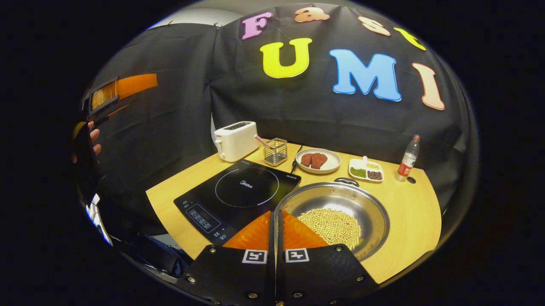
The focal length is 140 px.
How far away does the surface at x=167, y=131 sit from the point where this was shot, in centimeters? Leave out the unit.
87.0
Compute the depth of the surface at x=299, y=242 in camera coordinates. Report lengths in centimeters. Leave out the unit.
8.1
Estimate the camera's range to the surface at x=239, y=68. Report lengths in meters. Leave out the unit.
0.711
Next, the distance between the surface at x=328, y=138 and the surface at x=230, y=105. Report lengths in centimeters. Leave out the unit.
69.7
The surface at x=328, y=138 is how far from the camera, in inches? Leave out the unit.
27.7
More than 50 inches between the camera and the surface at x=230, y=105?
No.
